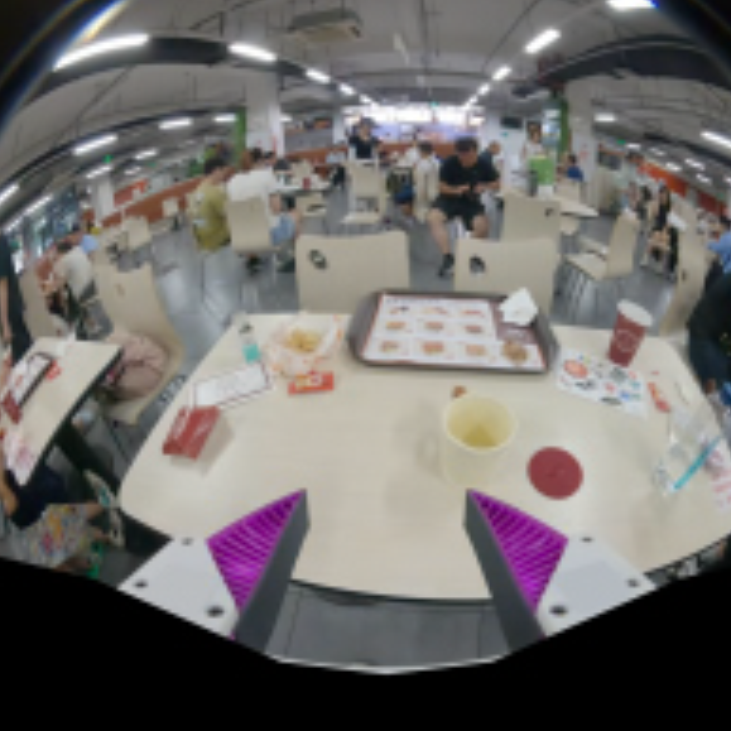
(1) Give a pixel on the flat red disc, and its distance along the optical axis in m. Answer None if you can't see it.
Solution: (554,475), 0.40 meters
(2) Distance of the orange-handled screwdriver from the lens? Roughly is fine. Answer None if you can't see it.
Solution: None
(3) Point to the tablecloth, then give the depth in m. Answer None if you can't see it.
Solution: None
(4) Is a smooth beige tabletop visible? True or false?
Solution: true
(5) Is pixel (532,187) nearer to the point the photo was taken from than pixel (342,361)? True or false?
Solution: false
(6) If I'm looking through this camera, how far away is the red cup? Roughly is fine. Answer None if you can't see it.
Solution: 0.51 meters
(7) Find a pale round cup and give the pixel. Answer None if you can't see it.
Solution: (475,433)
